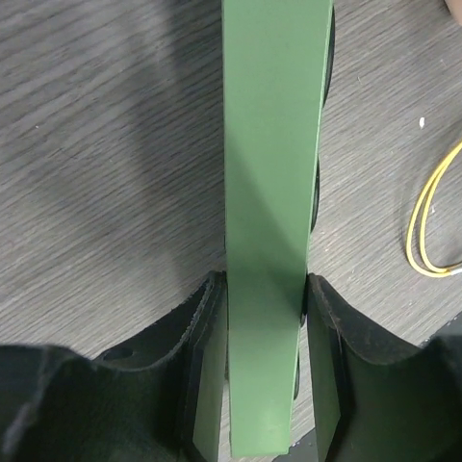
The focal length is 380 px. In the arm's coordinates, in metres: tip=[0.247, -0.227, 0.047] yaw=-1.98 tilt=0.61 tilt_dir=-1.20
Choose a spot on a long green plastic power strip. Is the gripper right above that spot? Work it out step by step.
Long green plastic power strip: at (275, 38)
Spot straight below the gripper: (266, 279)
Offset right in the picture ≈ -0.005 m (measured parallel to the ground, though from here the point appears right of the landing spot)
Offset up in the picture ≈ 0.085 m
Picture right, in the arm's axes = (cos(yaw), sin(yaw)) = (cos(-1.98), sin(-1.98)) = (-0.398, -0.917)
Picture up, in the arm's axes = (-sin(yaw), cos(yaw)) = (0.917, -0.398)
Move = offset right × picture right + offset up × picture up = -0.005 × (-0.398, -0.917) + 0.085 × (0.917, -0.398) = (0.080, -0.029) m
Goal = tip + move = (0.247, -0.227) + (0.080, -0.029) = (0.327, -0.256) m
Length of the move = √(0.080² + (-0.029)²) = 0.085 m
Lined up (within 0.02 m)? 0.085 ≥ 0.02, so no
